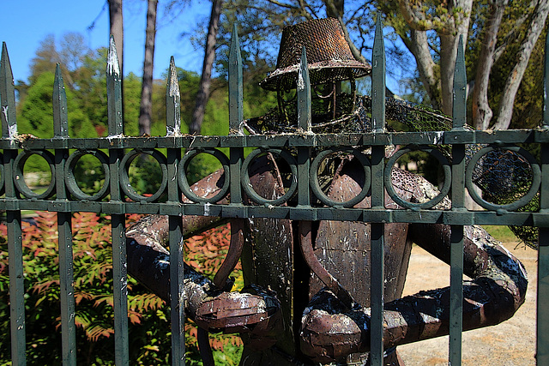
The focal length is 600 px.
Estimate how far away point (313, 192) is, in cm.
113.2
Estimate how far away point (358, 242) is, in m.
1.44
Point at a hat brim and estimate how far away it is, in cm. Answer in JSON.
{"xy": [316, 74], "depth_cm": 157.7}
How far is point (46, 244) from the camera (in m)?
2.16
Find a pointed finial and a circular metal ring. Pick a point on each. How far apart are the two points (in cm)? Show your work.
Pointed finial: at (460, 88), depth ~ 105.1 cm
Circular metal ring: at (516, 202), depth ~ 102.9 cm
Difference across the image ~ 21.9 cm
Depth difference = 105.1 - 102.9 = 2.2 cm
Distance = sqrt(difference across the image**2 + depth difference**2) = sqrt(21.9**2 + 2.2**2) = 22.0 cm
